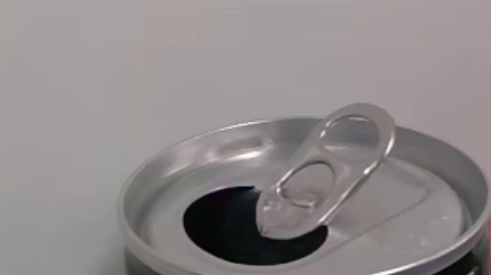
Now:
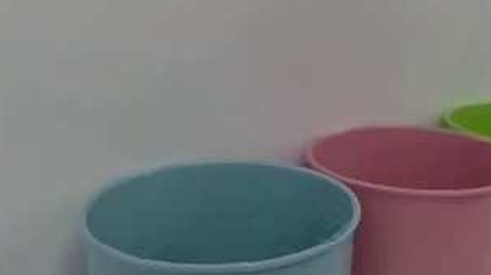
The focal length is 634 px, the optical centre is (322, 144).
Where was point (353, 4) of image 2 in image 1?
out of view
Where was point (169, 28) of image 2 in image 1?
[318, 29]
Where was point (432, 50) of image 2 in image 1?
out of view
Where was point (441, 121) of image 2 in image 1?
out of view
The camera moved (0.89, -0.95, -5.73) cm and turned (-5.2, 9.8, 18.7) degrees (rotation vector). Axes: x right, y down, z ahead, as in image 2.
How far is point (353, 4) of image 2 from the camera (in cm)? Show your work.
Same point in image 1: out of view, so can't triangulate
Depth ≈ 51.6 cm
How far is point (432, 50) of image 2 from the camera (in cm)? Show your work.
Same point in image 1: out of view, so can't triangulate
Depth ≈ 59.0 cm
